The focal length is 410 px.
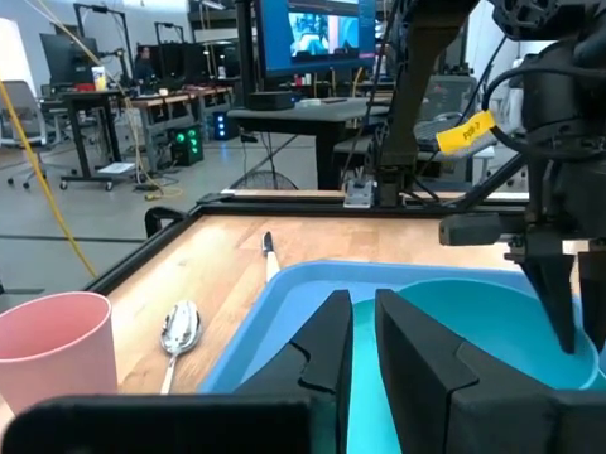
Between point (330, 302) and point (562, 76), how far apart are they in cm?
25.9

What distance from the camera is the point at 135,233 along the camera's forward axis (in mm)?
3193

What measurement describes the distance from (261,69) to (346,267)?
0.829 metres

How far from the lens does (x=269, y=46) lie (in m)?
1.164

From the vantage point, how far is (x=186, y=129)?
16.179ft

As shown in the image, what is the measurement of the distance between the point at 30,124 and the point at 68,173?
652 millimetres

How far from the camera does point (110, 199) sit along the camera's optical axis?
159.60 inches

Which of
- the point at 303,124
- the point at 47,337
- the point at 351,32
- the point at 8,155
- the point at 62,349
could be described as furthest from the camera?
the point at 8,155

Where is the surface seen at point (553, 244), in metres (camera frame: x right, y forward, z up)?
(0.165, 0.261, -0.011)

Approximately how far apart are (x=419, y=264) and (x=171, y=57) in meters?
5.138

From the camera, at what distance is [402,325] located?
0.081 m

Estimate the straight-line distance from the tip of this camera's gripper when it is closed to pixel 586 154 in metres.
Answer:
0.228

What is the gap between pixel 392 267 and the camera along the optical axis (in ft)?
1.719

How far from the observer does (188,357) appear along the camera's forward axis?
41.6 centimetres

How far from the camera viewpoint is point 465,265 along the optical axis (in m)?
0.573

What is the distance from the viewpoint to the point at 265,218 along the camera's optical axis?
2.639ft

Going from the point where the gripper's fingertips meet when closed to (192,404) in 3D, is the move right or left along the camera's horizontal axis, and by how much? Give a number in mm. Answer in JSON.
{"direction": "left", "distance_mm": 24}

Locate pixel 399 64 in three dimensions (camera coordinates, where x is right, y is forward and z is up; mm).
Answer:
(135, 566, 226)

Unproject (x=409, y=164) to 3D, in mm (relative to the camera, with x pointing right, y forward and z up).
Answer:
(195, 738, 114)

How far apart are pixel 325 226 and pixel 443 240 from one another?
0.469 metres

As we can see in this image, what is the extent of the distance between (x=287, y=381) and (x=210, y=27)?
6080mm

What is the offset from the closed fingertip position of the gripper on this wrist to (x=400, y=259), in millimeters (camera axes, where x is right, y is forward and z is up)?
(132, 497, -28)

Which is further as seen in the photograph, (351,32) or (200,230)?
(351,32)

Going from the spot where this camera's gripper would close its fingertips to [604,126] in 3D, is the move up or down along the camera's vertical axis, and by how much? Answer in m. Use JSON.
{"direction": "up", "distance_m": 0.085}

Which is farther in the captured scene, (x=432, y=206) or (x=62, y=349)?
(x=432, y=206)

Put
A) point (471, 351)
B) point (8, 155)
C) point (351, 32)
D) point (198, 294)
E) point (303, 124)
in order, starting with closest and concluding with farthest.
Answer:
point (471, 351)
point (198, 294)
point (303, 124)
point (351, 32)
point (8, 155)

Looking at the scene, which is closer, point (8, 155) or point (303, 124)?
point (303, 124)
